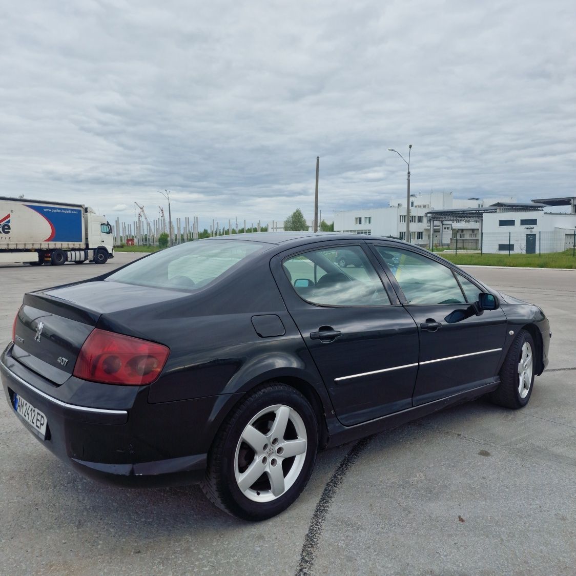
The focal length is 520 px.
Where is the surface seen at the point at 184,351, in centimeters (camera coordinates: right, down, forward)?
(-48, 30, 242)

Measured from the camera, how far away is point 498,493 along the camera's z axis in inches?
118

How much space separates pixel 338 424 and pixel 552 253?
46410 millimetres

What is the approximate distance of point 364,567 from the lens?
7.64ft

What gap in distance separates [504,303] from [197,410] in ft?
9.78

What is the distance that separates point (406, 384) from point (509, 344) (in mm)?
1410

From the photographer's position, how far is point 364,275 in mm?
3424

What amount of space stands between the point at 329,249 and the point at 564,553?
2.03 meters

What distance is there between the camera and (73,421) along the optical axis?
7.68ft

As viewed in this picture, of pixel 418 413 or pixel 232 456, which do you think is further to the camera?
pixel 418 413

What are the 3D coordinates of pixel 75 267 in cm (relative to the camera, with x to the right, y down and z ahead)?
(-1164, -111, 2848)

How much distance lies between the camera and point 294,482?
111 inches

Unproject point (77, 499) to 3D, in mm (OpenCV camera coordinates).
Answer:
(-1169, 1174, 2887)

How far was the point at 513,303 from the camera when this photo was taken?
4.45 metres

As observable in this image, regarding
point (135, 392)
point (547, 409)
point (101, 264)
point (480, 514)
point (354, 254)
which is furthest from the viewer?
point (101, 264)

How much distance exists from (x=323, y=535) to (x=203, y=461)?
2.32ft

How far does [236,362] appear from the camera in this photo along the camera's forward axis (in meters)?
2.54

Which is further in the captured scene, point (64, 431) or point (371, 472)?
point (371, 472)

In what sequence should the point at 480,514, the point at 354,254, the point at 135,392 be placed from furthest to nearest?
the point at 354,254, the point at 480,514, the point at 135,392

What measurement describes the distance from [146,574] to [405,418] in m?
1.85

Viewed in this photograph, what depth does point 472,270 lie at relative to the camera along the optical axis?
89.7 ft

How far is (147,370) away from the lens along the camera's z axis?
2.33 m

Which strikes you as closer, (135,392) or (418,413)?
(135,392)
